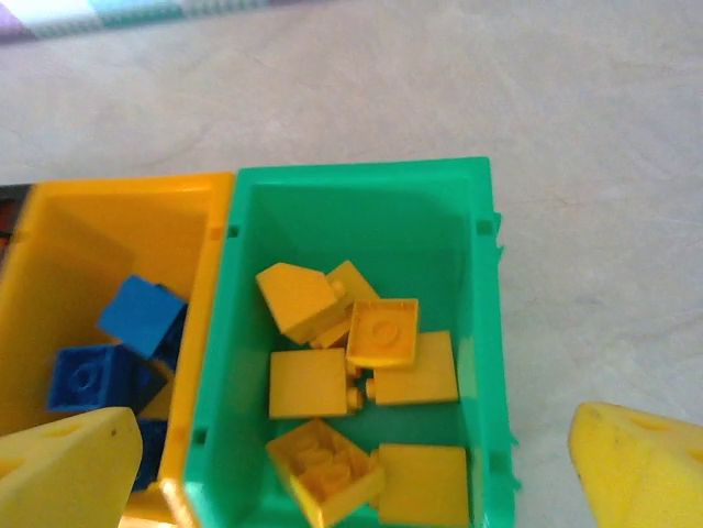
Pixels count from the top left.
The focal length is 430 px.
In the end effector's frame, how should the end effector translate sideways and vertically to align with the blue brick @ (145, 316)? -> Left by 103 millimetres and down by 46 millimetres.
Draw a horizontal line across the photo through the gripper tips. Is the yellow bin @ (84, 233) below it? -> No.
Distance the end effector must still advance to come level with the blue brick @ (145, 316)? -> 114 millimetres.
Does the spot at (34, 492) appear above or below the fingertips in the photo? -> Below.
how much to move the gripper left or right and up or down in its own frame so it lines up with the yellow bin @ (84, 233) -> Left by 155 millimetres and down by 21 millimetres.
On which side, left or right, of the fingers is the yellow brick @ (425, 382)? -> Right.
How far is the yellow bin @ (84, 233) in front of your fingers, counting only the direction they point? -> 162 millimetres.
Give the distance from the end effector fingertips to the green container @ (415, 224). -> 147 millimetres.
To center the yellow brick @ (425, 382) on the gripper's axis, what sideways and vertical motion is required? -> Right by 35 millimetres and down by 67 millimetres.
